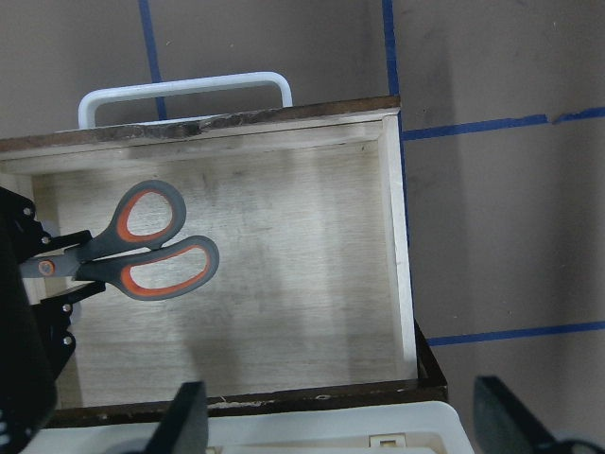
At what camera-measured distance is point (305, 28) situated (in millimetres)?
430

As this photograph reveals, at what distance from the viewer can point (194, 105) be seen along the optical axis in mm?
452

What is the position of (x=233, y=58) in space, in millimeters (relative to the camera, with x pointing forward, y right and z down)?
(439, -70, -170)

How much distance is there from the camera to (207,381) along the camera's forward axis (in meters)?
0.388

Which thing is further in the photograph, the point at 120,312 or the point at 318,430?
the point at 120,312

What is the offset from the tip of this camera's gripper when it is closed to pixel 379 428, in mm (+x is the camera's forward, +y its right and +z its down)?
(109, 34, 65)

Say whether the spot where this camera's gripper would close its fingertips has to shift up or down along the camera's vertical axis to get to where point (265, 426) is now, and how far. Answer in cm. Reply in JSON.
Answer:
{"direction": "down", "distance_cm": 6.9}

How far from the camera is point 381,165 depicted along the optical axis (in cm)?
34.4

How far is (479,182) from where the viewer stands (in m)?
0.457

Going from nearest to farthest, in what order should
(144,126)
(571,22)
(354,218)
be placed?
(144,126) → (354,218) → (571,22)

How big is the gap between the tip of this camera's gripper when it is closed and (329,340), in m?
0.217

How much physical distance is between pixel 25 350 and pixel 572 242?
0.494 meters

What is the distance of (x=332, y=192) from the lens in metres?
0.360

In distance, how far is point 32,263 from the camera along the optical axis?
0.248 metres

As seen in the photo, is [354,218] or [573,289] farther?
[573,289]

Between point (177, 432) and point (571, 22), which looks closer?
point (177, 432)

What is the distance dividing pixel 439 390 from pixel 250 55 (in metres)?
0.347

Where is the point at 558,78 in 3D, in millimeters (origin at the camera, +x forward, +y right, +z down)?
(431, 251, -148)

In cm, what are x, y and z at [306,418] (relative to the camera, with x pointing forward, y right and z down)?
(28.2, 0.2, 12.2)

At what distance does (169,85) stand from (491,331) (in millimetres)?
416

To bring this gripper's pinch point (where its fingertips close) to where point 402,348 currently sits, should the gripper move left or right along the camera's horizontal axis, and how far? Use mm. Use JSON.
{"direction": "right", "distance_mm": 60}

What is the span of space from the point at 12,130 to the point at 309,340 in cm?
38.4

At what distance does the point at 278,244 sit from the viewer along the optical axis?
0.365 meters

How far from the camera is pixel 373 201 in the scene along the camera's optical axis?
14.10 inches

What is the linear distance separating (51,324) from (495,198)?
1.355 feet

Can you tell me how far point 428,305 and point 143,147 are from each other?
34.1 centimetres

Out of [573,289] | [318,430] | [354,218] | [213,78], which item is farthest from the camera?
[573,289]
